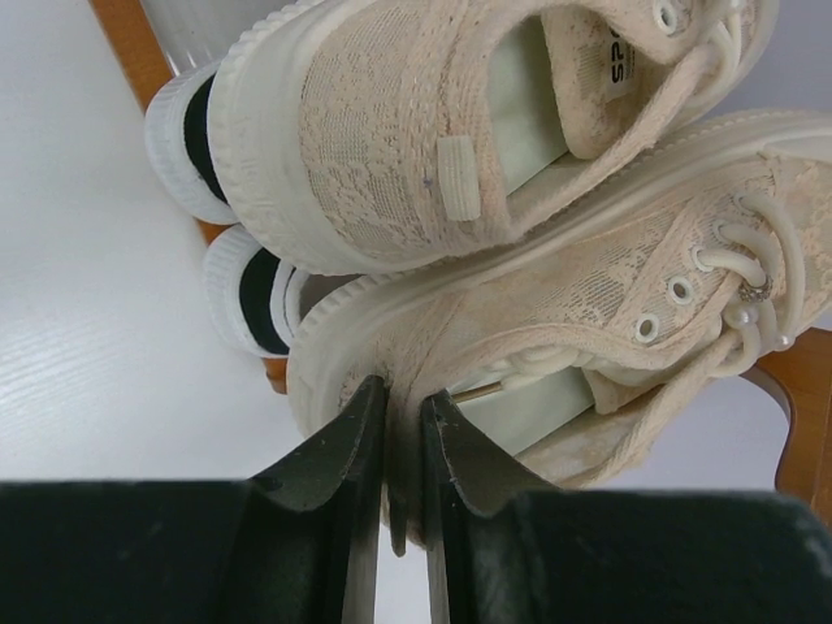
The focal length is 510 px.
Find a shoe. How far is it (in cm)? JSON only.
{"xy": [657, 278], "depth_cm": 12.9}
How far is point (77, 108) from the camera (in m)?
0.249
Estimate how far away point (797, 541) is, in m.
0.032
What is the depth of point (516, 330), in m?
0.124
